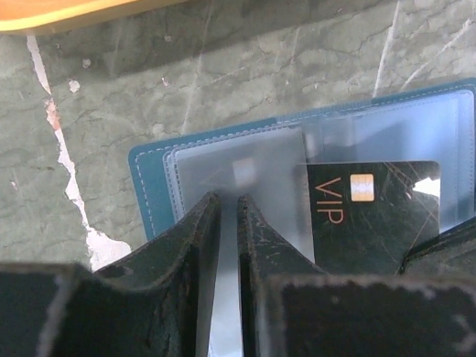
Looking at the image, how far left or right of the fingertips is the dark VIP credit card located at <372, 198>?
5.7 cm to the right
